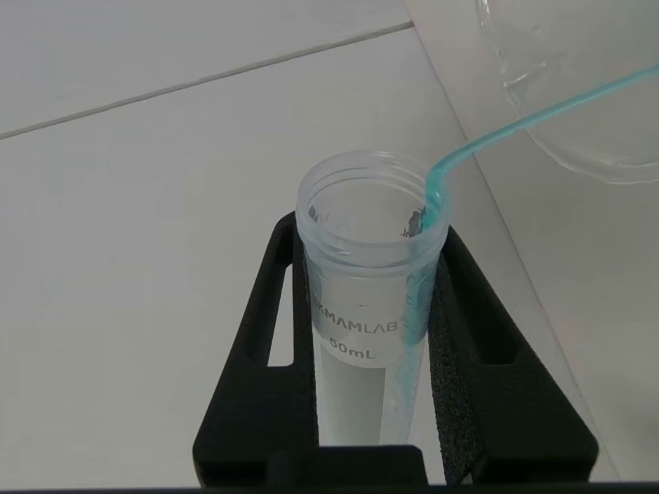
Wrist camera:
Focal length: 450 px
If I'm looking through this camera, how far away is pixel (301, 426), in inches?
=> About 2.7 inches
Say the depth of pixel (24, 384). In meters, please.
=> About 0.304 meters
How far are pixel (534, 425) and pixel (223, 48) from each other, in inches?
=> About 14.4 inches
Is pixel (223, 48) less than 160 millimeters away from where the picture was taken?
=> No
